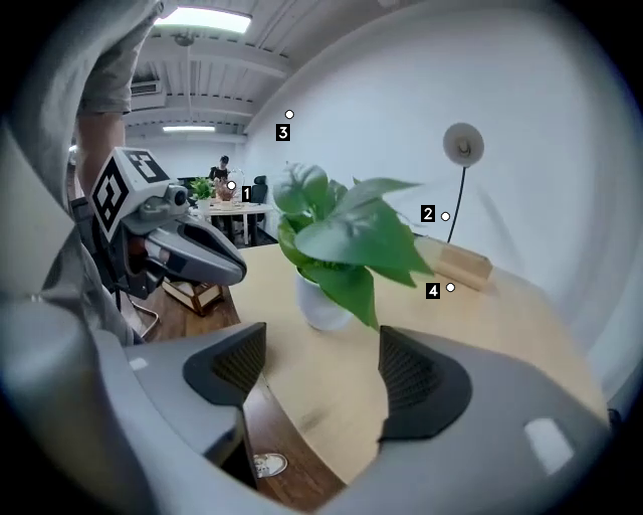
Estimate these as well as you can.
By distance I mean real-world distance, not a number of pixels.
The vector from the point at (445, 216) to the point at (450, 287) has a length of 59.5 centimetres.
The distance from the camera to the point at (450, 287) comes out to 31.9 centimetres.
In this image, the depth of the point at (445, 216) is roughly 69.7 centimetres.
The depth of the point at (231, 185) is 101.4 centimetres.
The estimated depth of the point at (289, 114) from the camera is 161.6 centimetres.
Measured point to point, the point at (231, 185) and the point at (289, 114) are 152.8 centimetres apart.
